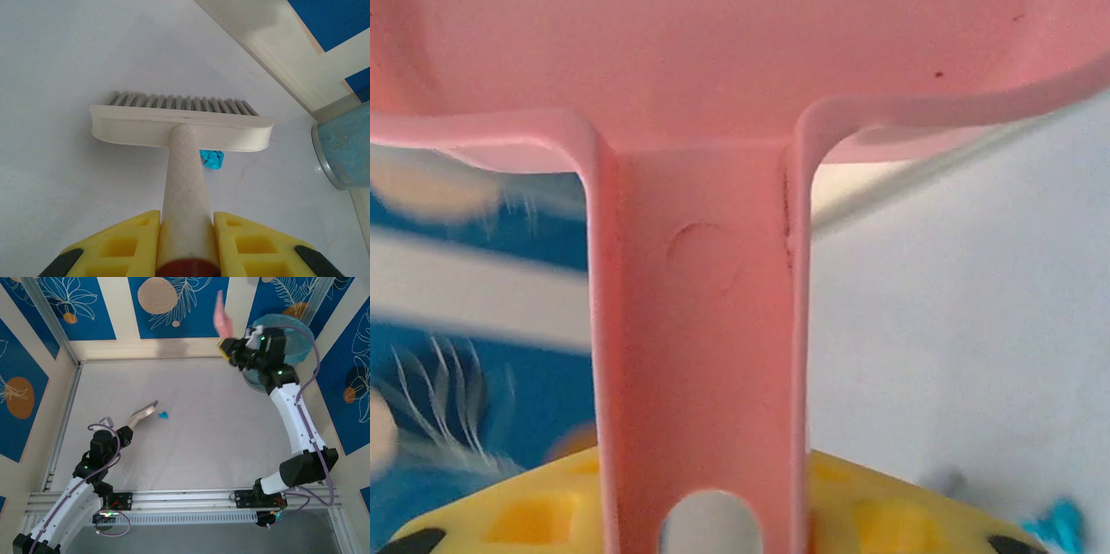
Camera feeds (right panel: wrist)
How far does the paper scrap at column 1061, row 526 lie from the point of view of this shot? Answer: It's 16.9 inches away.
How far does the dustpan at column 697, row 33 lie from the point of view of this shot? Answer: It's 4.1 inches away.
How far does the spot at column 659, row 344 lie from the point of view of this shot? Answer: It's 2.7 inches away.
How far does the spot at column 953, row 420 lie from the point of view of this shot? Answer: It's 21.8 inches away.
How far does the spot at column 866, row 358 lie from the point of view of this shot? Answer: It's 27.2 inches away.
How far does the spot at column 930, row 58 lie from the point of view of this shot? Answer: It's 4.2 inches away.
